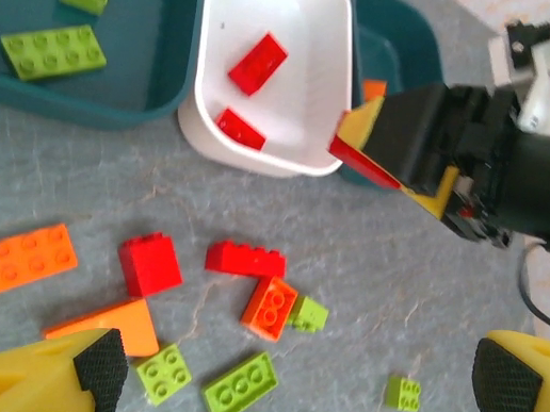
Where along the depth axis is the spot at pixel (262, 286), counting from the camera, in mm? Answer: 379 mm
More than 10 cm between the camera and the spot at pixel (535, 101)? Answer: yep
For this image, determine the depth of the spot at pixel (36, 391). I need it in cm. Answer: 7 cm
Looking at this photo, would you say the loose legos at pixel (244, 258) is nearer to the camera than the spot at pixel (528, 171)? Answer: nope
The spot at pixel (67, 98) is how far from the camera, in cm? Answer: 26 cm
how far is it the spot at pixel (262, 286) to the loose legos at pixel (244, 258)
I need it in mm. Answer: 41 mm
